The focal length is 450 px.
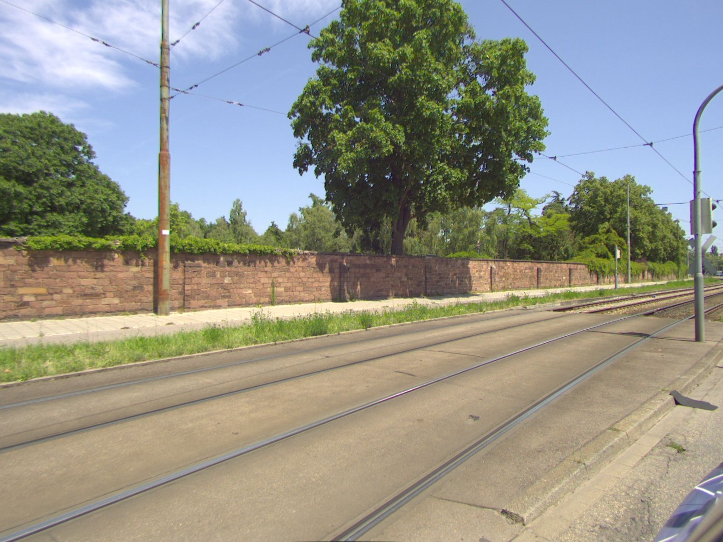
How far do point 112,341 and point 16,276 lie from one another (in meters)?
5.04

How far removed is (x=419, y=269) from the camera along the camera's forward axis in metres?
22.9

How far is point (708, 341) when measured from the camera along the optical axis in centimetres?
938

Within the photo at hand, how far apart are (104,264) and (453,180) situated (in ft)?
46.9

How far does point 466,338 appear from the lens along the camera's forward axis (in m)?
9.71

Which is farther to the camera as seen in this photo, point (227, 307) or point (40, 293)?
point (227, 307)

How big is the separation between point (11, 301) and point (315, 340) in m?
7.79

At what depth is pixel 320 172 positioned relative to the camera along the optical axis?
20.2m

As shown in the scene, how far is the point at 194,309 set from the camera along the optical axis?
14008 mm

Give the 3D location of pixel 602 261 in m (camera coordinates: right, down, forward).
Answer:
(23.46, -0.90, 44.41)

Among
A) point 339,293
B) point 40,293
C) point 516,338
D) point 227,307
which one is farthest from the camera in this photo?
point 339,293

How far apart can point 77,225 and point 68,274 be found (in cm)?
3687

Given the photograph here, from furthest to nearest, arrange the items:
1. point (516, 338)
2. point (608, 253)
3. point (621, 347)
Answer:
point (608, 253)
point (516, 338)
point (621, 347)

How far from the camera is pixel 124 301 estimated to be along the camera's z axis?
41.6 ft

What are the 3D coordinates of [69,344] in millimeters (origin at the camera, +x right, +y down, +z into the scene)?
(-5031, 1217, 7591)

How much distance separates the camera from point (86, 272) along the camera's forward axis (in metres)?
12.0

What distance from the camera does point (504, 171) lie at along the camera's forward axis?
21140mm

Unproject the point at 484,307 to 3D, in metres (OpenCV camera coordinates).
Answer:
(4.27, 1.24, 15.79)

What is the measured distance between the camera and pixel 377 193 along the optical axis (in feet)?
64.1

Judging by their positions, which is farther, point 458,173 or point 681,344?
point 458,173

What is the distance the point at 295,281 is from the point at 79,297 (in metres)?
7.34

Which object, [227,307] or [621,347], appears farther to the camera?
[227,307]

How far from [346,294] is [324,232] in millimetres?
59177
